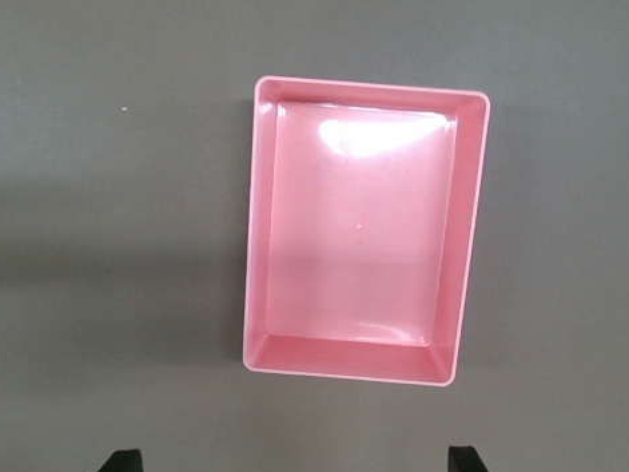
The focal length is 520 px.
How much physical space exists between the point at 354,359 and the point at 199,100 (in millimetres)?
365

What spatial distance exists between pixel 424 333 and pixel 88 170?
47.5cm

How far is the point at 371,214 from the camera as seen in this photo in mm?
647

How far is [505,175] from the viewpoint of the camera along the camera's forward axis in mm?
630

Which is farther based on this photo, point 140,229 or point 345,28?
point 140,229

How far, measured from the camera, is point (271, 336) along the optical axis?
67.4cm

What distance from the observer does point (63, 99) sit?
25.63 inches

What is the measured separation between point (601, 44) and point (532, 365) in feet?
1.31

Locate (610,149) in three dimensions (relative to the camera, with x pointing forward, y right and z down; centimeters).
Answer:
(61.8, 35.9, -10.5)

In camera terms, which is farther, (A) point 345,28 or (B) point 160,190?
(B) point 160,190

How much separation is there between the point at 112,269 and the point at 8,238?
141mm

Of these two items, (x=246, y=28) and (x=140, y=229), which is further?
(x=140, y=229)

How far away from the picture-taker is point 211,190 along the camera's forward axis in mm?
655

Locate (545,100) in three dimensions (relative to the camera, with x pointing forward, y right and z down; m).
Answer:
(0.616, 0.276, -0.160)

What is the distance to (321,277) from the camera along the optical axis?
2.173ft

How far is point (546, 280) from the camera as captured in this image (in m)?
0.64

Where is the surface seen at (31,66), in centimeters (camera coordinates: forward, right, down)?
(64.8, -34.4, -20.5)

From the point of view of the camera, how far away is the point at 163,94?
0.64 m

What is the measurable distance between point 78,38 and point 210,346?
0.41m

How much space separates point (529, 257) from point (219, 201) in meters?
0.40

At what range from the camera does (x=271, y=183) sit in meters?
0.64
